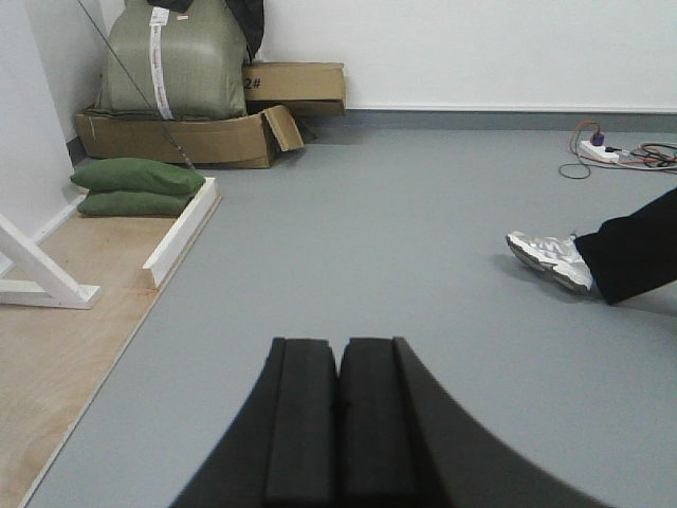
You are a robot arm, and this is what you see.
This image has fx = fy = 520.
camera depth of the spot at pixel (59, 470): 111.5 centimetres.
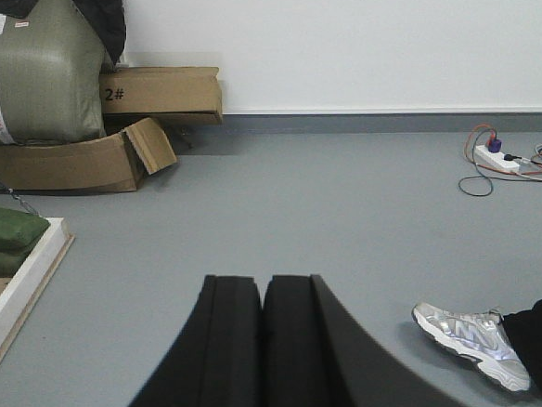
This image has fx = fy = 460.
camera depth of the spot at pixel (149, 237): 161.7 centimetres.
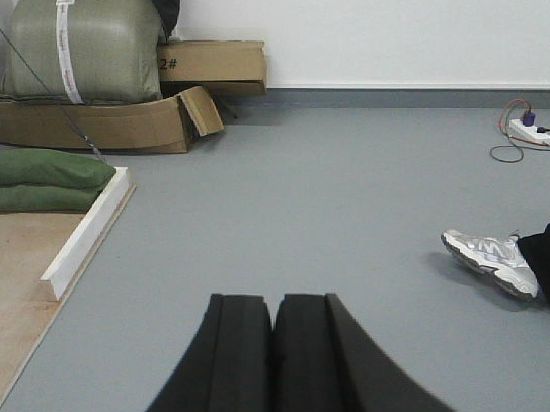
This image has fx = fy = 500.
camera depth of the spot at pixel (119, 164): 213.6 centimetres.
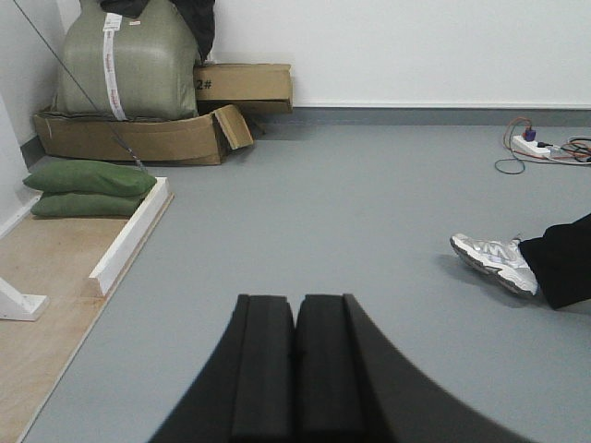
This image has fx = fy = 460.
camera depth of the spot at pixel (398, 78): 249.5 centimetres.
